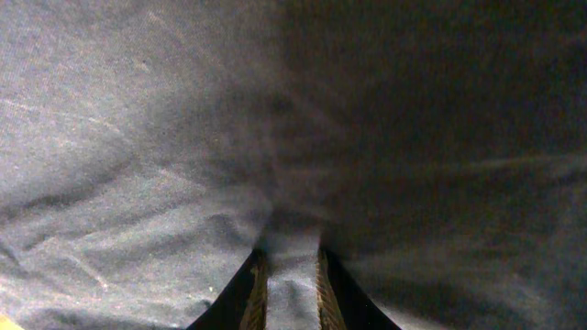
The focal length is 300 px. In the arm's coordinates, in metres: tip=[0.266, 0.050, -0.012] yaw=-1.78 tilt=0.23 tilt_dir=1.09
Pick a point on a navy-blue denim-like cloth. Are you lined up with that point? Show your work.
Navy-blue denim-like cloth: at (183, 137)
Going straight down, the gripper lands at: (291, 269)
Offset right in the picture ~ -0.031 m
Offset up in the picture ~ 0.042 m
Picture right, in the arm's axes = (cos(yaw), sin(yaw)) = (cos(-1.78), sin(-1.78)) = (-0.208, -0.978)
Picture up, in the arm's axes = (-sin(yaw), cos(yaw)) = (0.978, -0.208)
Move = offset right * picture right + offset up * picture up = -0.031 * (-0.208, -0.978) + 0.042 * (0.978, -0.208) = (0.048, 0.022) m
Target = tip + move = (0.266, 0.050) + (0.048, 0.022) = (0.314, 0.072) m
Distance to move = sqrt(0.048**2 + 0.022**2) = 0.053 m
Lined up (within 0.02 m)? 0.053 >= 0.02, so no
